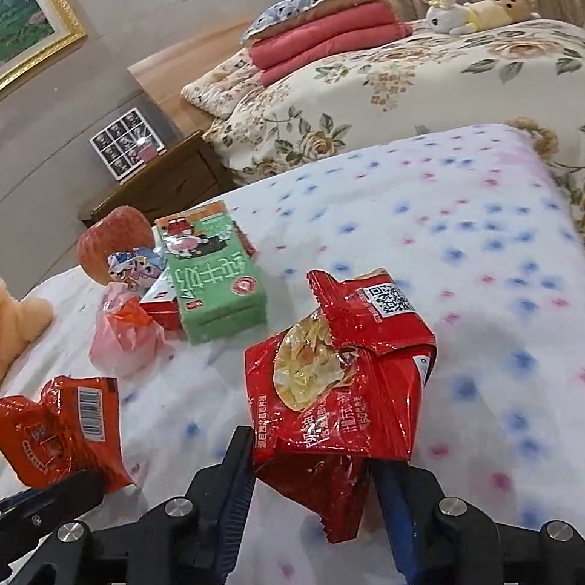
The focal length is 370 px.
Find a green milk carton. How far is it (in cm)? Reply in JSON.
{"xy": [220, 298], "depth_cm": 19.6}
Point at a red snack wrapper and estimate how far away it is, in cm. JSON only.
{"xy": [338, 448], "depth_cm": 8.7}
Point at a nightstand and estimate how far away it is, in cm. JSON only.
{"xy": [187, 175], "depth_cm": 125.4}
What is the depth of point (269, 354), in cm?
12.8
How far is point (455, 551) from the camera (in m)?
0.065
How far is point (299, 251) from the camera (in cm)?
25.5
